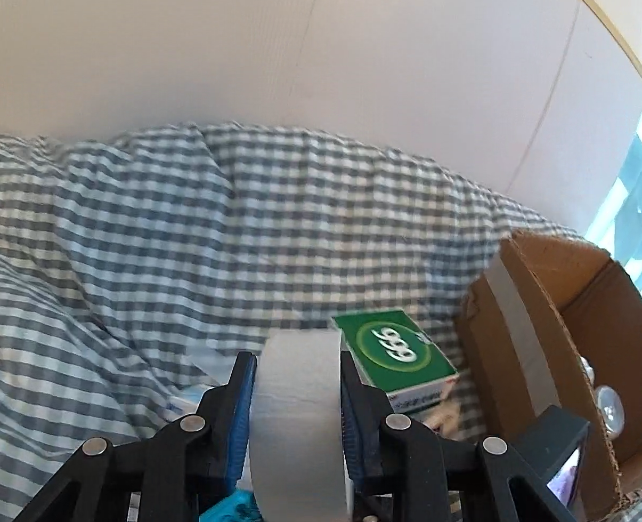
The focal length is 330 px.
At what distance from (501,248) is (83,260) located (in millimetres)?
398

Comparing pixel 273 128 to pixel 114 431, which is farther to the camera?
pixel 273 128

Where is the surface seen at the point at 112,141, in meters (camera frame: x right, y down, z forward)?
(-0.230, -0.138, 0.296)

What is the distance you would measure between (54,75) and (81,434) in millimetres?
427

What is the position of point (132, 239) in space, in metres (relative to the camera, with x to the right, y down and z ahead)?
(-0.178, -0.022, 0.276)

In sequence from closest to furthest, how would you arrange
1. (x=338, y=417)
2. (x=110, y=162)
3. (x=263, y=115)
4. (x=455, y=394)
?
(x=338, y=417), (x=110, y=162), (x=455, y=394), (x=263, y=115)

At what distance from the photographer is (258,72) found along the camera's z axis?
342 mm

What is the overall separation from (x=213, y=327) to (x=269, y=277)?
0.07 m

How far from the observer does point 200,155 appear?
0.31 metres

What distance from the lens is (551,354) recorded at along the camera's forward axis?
0.692ft

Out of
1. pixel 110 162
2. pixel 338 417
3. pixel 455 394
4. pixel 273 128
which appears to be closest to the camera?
pixel 338 417

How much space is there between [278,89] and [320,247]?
20.2 centimetres

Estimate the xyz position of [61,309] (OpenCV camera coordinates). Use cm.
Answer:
(-22.3, 4.0, 21.6)

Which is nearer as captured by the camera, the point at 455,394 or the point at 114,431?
the point at 114,431

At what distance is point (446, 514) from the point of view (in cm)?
4.5

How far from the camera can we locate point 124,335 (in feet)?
0.84

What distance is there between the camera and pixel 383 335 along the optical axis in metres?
0.26

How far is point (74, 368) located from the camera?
179 mm

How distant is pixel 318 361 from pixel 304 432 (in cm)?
2.6

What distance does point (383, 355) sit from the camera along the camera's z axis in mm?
234

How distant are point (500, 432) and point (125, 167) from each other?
1.482 feet

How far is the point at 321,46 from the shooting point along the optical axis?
0.33m
